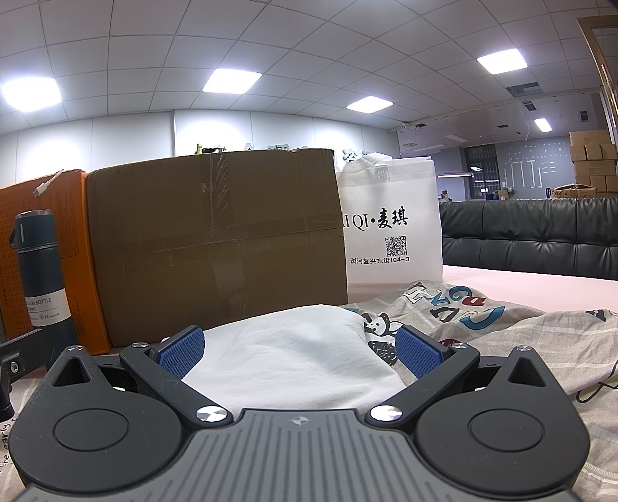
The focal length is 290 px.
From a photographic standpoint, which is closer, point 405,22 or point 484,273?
point 484,273

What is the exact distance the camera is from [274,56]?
104.52 inches

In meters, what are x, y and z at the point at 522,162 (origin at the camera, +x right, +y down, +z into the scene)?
(4.817, -2.010, 5.184)

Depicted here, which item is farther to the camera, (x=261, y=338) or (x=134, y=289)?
(x=134, y=289)

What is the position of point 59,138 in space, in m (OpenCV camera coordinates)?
(-3.225, -1.500, 2.628)

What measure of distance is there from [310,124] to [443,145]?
9.984 feet

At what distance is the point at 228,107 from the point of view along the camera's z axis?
382.1 centimetres

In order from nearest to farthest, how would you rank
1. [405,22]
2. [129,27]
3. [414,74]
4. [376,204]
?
[376,204] → [129,27] → [405,22] → [414,74]

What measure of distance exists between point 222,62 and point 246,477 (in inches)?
132.59

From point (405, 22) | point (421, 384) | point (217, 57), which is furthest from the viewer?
point (217, 57)

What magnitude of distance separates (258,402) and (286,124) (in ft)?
15.691

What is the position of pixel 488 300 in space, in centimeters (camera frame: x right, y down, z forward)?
(23.7, 6.3, 33.6)

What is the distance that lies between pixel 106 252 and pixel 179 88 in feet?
11.276

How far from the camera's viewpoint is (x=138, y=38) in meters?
1.734

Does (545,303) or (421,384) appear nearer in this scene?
(421,384)

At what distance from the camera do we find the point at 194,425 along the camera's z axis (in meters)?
0.052

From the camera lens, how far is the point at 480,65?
2682 mm

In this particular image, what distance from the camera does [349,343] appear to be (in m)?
0.262

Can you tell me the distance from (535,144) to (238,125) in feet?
20.347

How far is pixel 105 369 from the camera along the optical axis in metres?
0.072

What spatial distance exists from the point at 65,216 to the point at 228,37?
8.696ft

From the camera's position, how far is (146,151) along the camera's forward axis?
3.344 m

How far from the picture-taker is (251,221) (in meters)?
0.451
